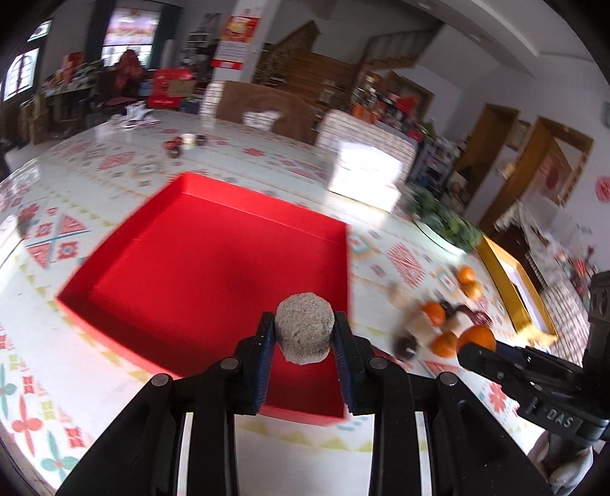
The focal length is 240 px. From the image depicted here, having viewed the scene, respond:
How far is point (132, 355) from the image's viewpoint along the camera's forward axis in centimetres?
11.0

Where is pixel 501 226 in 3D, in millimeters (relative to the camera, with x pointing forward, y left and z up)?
(1433, -1657, 258)

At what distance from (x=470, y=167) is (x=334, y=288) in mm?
4042

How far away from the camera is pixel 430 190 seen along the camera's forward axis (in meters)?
3.408

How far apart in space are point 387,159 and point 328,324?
1.374 ft

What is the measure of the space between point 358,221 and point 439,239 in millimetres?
191

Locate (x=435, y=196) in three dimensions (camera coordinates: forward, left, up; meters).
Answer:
(3.342, -2.175, 1.004)

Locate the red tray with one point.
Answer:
[183, 267]

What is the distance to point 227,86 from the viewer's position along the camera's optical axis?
2.368 feet

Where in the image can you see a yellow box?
(513, 282)

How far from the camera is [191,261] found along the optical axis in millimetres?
216

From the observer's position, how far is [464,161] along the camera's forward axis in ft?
9.797

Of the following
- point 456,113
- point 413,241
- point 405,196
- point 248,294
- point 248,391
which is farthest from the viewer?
point 456,113

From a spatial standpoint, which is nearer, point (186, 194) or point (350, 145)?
point (186, 194)

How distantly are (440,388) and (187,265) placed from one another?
22.2cm

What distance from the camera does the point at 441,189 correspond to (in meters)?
3.342

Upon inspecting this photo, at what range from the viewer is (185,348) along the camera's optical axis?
0.504 feet

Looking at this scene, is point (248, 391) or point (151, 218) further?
point (151, 218)

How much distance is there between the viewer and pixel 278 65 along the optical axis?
9.433ft
